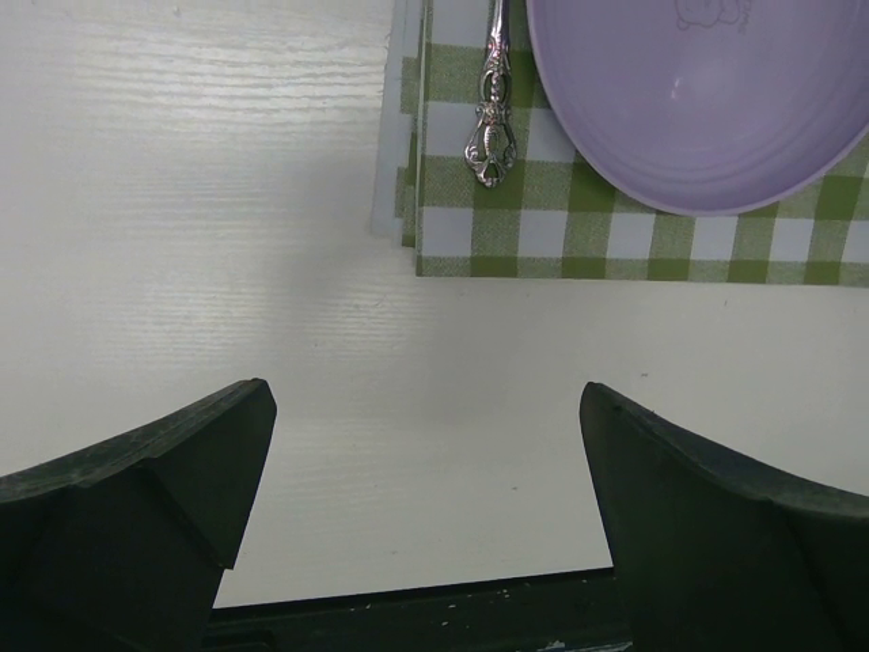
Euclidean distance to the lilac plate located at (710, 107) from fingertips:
223 mm
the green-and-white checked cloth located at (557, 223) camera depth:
274 mm
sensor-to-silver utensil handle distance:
256 mm
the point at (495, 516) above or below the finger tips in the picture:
below
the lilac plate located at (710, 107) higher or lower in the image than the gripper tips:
higher
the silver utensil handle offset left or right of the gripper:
27 mm right
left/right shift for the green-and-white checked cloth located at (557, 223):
63 mm right
